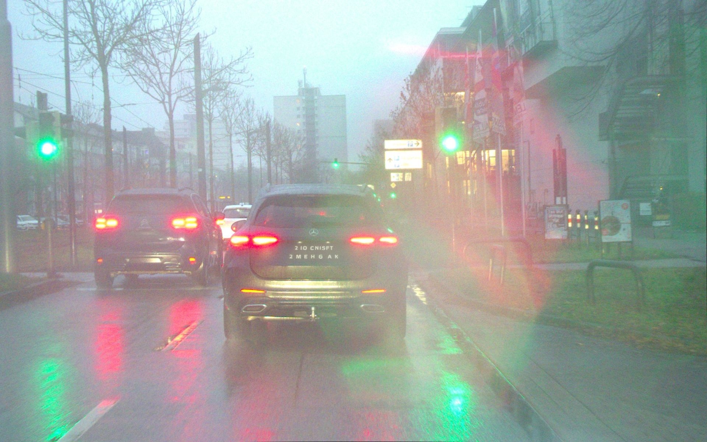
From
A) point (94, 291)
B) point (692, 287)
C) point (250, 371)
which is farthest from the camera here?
point (94, 291)

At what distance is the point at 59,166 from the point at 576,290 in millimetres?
11250

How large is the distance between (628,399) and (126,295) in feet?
39.6

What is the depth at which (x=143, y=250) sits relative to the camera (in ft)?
65.5

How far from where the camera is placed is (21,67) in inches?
847

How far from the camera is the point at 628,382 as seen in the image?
997 centimetres

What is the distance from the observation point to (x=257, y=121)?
38.7ft

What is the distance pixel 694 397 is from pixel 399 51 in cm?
5810

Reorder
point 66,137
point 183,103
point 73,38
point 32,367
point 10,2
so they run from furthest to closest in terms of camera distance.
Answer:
point 183,103, point 73,38, point 66,137, point 10,2, point 32,367

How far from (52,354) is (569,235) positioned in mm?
21490

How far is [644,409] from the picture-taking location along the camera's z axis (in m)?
8.72

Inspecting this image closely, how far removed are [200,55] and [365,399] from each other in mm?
37491

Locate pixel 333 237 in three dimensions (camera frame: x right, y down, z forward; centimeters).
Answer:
(-17, 20, 1192)

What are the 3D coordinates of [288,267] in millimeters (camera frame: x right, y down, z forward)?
(-590, 481, 11881)

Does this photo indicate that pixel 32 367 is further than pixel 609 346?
No

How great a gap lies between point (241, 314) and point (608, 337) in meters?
3.62

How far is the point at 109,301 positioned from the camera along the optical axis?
64.3 feet

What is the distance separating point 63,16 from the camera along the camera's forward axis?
109 ft

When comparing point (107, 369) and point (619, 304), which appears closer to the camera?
point (107, 369)

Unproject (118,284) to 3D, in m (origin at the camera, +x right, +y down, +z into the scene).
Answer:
(-3.69, 1.06, 19.99)

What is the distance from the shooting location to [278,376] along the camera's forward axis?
11785mm

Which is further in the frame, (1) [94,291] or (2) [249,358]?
(1) [94,291]

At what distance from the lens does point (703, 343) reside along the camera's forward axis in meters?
11.2
